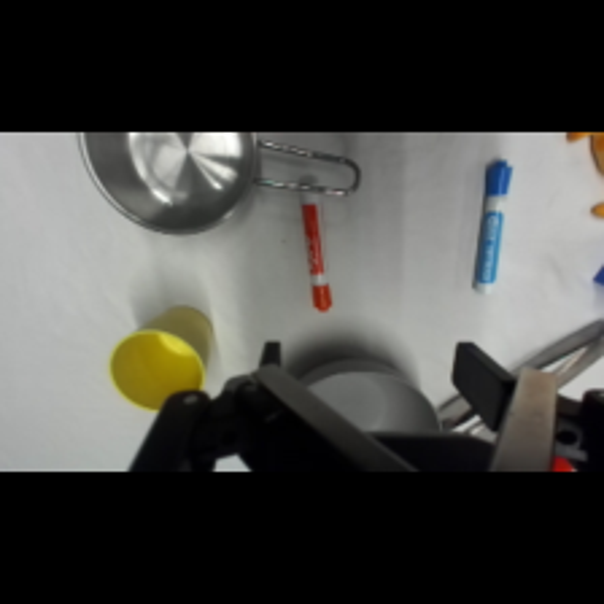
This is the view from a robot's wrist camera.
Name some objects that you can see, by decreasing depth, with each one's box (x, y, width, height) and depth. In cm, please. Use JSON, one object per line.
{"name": "yellow cup", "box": [111, 307, 102, 103], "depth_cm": 34.5}
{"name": "red marker", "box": [302, 194, 30, 119], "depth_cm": 30.0}
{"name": "blue plastic object", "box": [485, 162, 27, 35], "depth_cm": 29.8}
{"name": "stainless steel pan", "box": [81, 132, 280, 103], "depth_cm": 29.6}
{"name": "blue marker", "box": [475, 162, 37, 132], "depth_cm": 29.6}

